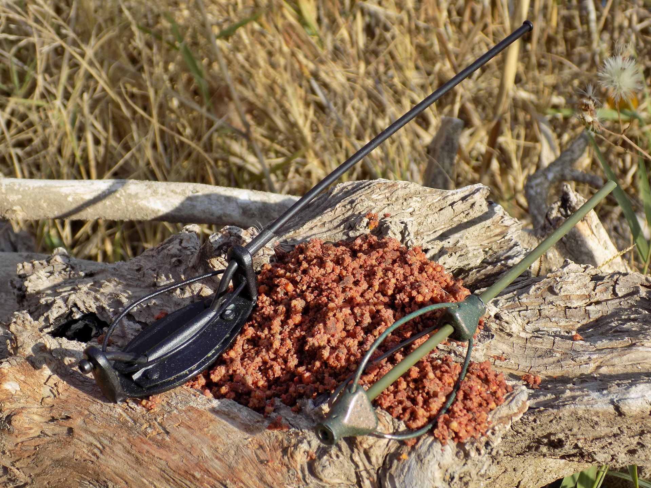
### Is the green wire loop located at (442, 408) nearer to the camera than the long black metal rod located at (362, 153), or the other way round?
the green wire loop

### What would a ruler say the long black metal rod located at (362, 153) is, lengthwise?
5.2 inches

